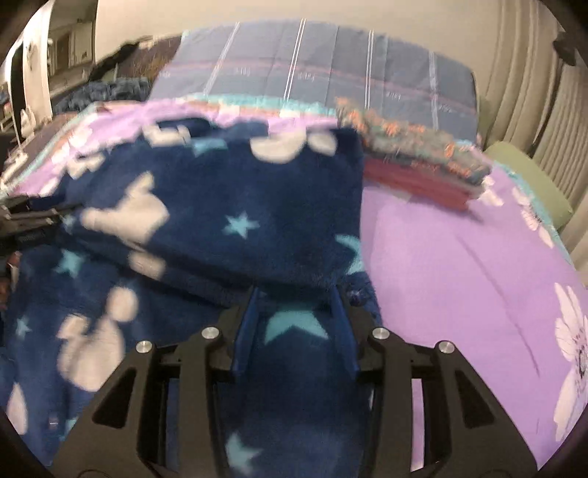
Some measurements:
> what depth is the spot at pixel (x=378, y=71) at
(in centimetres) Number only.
72.3
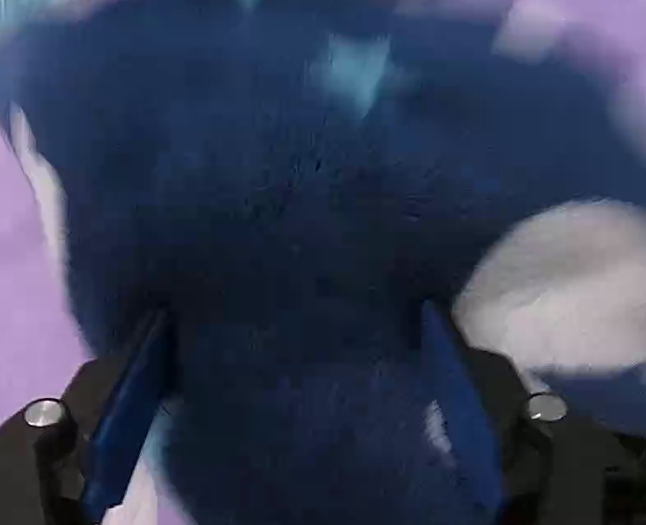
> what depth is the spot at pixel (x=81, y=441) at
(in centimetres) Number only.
7.0
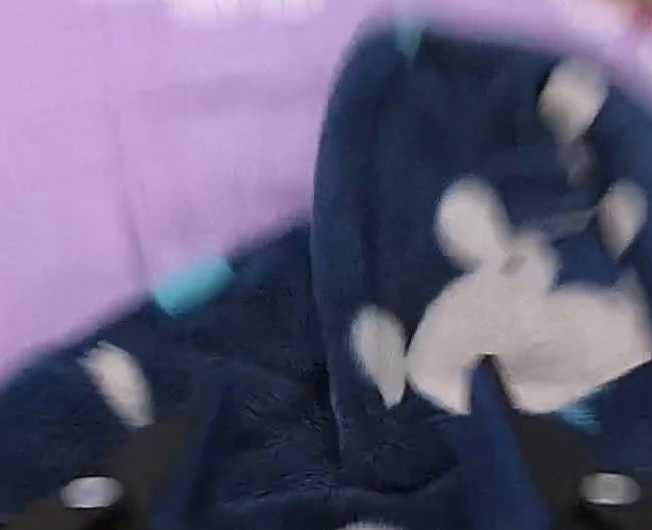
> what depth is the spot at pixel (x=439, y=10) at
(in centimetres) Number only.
31.5
